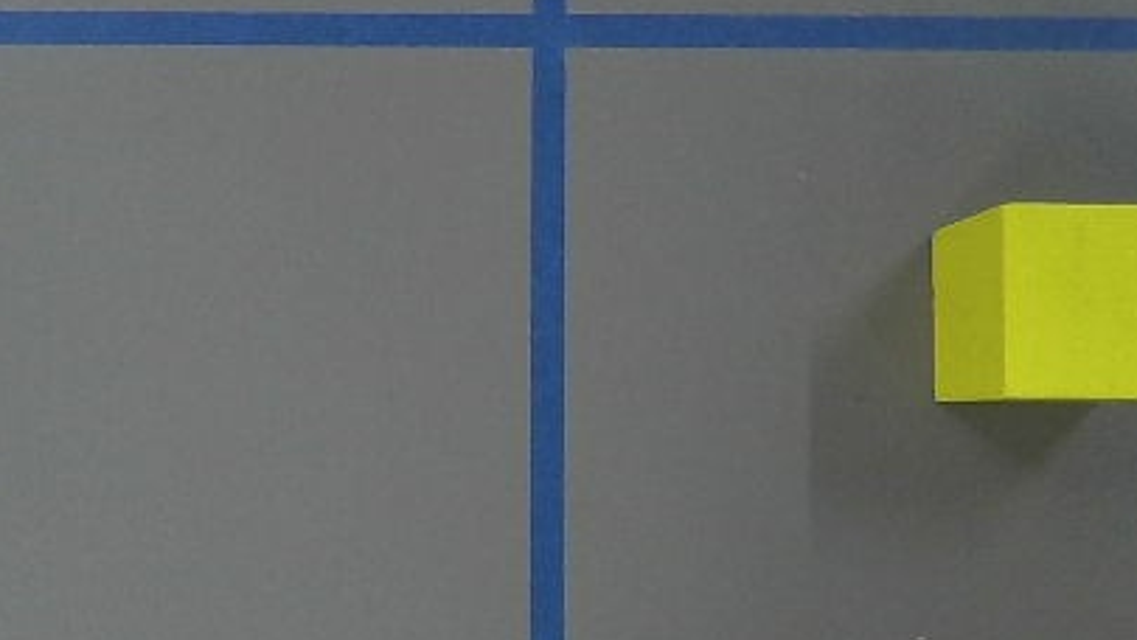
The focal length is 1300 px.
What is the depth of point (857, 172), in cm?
38.5
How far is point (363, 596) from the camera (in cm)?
38.1
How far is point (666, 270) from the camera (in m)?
0.385
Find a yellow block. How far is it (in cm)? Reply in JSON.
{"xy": [1062, 298], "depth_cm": 33.4}
